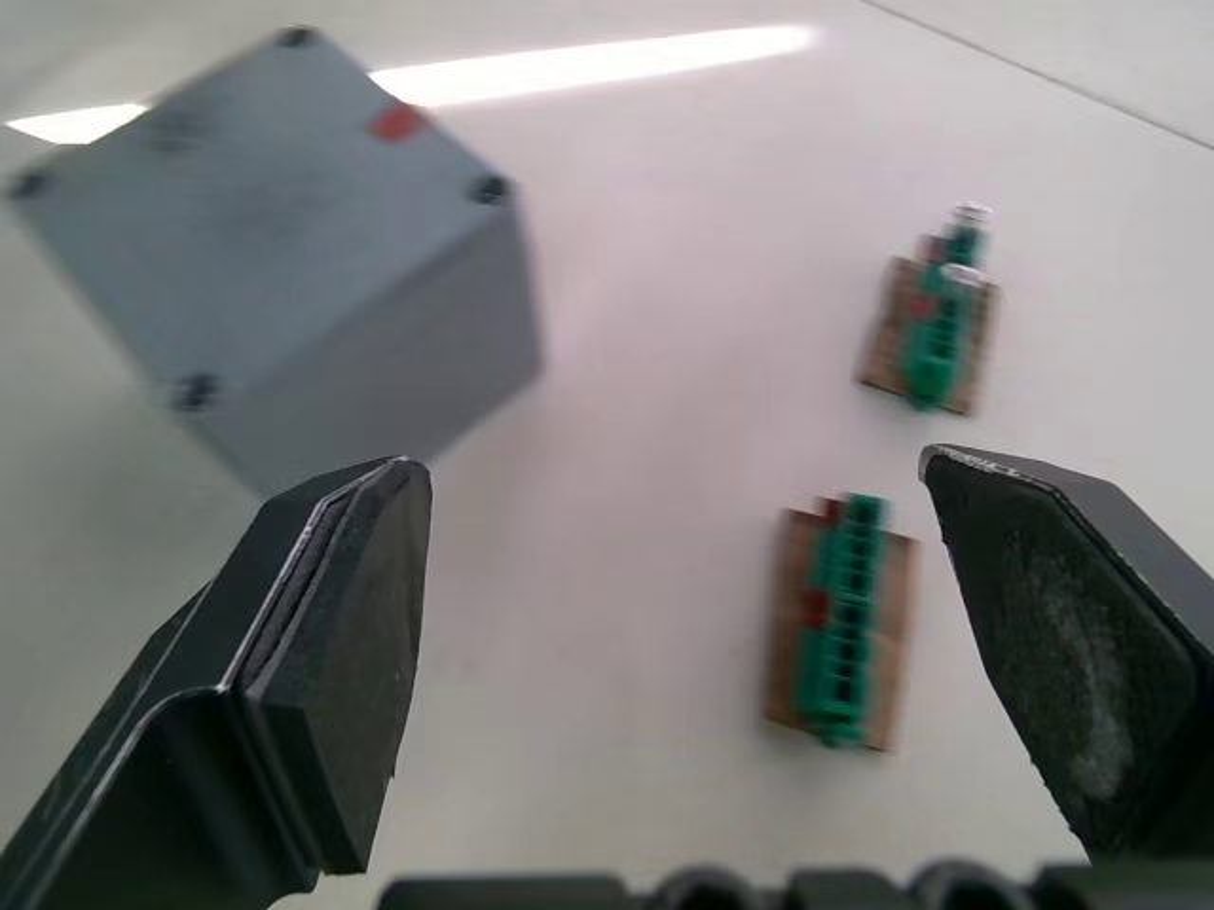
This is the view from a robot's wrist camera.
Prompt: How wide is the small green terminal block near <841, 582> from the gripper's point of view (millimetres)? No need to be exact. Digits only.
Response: 13

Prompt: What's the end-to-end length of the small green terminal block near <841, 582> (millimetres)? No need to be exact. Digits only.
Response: 47

